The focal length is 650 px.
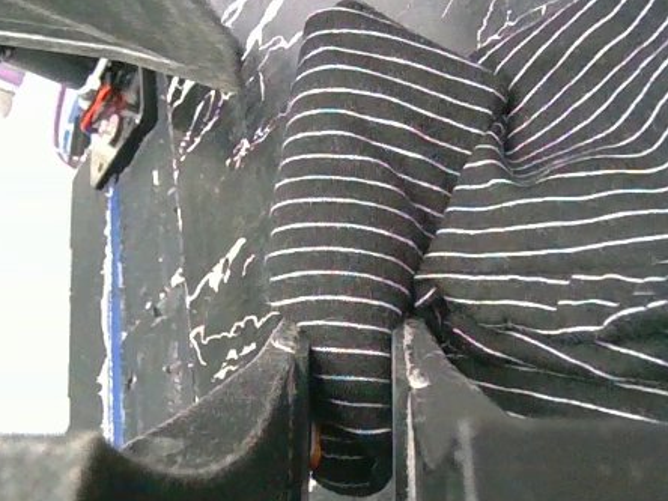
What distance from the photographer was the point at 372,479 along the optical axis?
5.14 inches

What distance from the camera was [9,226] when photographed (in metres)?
0.590

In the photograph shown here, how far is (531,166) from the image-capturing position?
0.133 meters

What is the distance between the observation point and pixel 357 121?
13.7cm

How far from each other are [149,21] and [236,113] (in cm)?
15.2

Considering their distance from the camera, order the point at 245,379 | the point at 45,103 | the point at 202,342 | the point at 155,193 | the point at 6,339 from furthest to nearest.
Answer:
1. the point at 45,103
2. the point at 6,339
3. the point at 155,193
4. the point at 202,342
5. the point at 245,379

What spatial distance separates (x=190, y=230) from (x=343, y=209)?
0.174 meters

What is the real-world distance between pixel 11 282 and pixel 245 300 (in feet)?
1.199

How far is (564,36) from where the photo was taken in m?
0.138

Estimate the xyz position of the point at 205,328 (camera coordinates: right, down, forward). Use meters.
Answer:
(-0.049, 0.030, 0.260)

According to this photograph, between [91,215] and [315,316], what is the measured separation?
32.2 cm

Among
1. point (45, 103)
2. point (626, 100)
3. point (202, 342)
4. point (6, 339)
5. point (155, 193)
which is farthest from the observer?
point (45, 103)

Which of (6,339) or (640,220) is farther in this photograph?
(6,339)

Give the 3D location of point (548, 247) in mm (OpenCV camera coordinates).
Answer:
(40, -1, 119)

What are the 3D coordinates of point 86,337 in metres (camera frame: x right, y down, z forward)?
(-0.131, 0.047, 0.361)

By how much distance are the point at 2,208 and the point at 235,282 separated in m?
0.473

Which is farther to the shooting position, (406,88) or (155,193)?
(155,193)

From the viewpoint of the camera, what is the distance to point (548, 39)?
0.141 metres

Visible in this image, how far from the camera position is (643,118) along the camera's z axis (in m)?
0.119

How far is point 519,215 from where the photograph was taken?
0.410 feet

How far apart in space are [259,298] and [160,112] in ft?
0.607

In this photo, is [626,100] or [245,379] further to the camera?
[626,100]

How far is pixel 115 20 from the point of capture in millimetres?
138
